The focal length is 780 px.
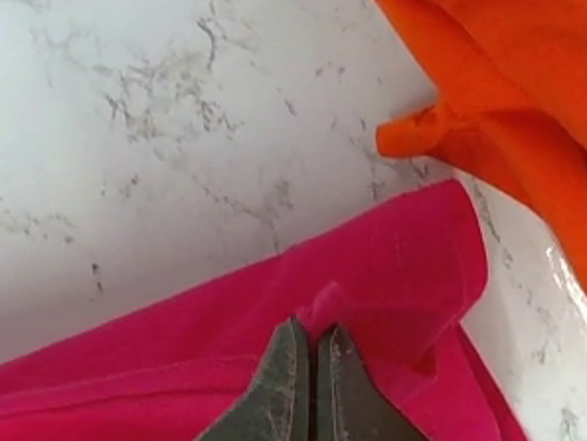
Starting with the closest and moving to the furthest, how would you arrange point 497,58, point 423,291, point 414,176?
1. point 497,58
2. point 423,291
3. point 414,176

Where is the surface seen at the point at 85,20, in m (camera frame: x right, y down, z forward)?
(-0.062, -0.060, 0.234)

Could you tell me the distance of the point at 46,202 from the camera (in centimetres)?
24.3

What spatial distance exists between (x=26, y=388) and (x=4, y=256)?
42 millimetres

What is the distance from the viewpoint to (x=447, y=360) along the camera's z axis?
208mm

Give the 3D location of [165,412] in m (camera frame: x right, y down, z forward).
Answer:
(-0.034, 0.051, 0.207)

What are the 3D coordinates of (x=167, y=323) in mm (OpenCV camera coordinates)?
(-37, 30, 229)

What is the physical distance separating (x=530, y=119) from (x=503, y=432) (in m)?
0.089

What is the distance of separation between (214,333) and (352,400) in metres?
0.122

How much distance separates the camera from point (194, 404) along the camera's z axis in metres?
0.205

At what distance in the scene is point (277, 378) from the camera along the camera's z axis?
4.43 inches

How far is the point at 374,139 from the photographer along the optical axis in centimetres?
21.7

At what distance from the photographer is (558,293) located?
20.9 cm

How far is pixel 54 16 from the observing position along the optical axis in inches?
9.32

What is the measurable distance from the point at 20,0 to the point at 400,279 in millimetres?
143

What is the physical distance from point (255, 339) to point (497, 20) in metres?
0.106

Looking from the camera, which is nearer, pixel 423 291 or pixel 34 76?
pixel 423 291

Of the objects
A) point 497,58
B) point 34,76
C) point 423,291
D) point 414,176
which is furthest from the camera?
point 34,76

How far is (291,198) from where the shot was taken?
224 mm

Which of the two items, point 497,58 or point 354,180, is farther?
point 354,180

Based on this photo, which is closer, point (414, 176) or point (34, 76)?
point (414, 176)

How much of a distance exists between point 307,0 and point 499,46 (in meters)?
0.073

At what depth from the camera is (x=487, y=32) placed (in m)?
0.161
